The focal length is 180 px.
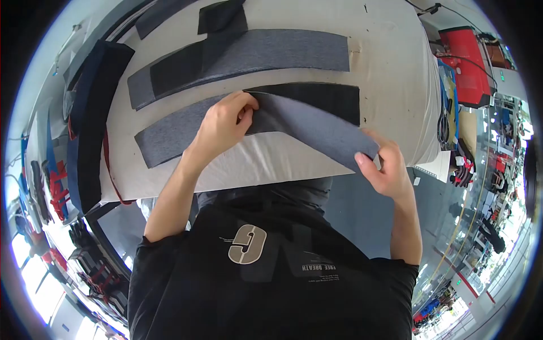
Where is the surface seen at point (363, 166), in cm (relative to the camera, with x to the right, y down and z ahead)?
(12.1, -1.5, 20.5)

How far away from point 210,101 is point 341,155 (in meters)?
0.252

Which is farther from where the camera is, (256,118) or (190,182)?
(256,118)

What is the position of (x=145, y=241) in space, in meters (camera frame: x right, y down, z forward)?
(-0.234, 0.118, 0.246)

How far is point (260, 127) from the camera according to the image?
1.046 feet

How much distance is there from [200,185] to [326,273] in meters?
0.316

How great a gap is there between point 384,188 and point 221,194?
37.2cm

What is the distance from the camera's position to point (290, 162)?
37.3 centimetres

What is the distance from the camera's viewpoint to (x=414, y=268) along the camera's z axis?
22.5 cm

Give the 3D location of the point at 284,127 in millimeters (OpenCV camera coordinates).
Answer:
(23, -91, 306)

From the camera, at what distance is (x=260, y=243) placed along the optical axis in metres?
0.285

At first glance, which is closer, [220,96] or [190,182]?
[190,182]

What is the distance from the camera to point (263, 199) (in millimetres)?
412

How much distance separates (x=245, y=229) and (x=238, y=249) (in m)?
0.051

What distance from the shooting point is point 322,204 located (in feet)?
1.582

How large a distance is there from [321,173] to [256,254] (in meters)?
0.227

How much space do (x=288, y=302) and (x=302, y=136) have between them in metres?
0.254

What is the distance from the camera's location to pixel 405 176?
19.2cm

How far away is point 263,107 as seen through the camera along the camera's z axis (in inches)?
11.66

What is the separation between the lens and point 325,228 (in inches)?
13.46
